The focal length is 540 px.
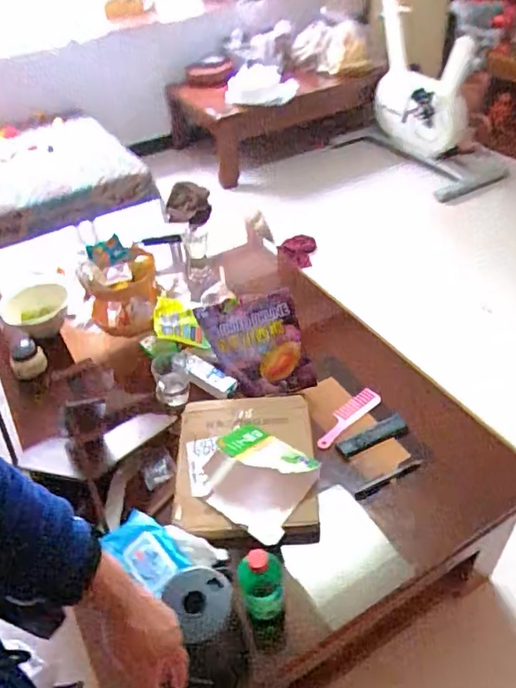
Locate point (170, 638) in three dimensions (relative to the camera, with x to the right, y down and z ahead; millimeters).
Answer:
(-89, 302, 552)

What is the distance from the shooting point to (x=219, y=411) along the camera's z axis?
1.28 m

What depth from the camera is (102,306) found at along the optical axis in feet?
5.00

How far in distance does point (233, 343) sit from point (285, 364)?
141 mm

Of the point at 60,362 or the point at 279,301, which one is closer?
the point at 279,301

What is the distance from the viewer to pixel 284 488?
1.05 meters

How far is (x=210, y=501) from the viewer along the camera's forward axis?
1081 mm

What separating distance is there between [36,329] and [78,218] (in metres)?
1.14

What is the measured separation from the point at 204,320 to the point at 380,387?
50.0 cm

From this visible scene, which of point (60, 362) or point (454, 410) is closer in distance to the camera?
point (454, 410)

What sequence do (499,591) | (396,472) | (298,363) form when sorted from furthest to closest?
(499,591)
(298,363)
(396,472)

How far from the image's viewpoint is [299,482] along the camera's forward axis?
1.06 metres

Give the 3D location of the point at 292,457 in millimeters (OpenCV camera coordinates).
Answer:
(69, 231, 1092)

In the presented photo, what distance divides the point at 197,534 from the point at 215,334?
0.51m

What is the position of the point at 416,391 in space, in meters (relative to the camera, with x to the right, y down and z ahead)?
(0.409, 0.121, 1.387)

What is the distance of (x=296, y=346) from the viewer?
4.292ft

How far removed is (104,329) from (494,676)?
1.48 metres

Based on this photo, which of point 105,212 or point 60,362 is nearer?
point 60,362

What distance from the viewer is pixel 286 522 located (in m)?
1.03

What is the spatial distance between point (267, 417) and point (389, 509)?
335 mm

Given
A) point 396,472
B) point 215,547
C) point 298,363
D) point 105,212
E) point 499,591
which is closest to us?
point 215,547

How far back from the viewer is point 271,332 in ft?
4.21

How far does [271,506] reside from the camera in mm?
1045
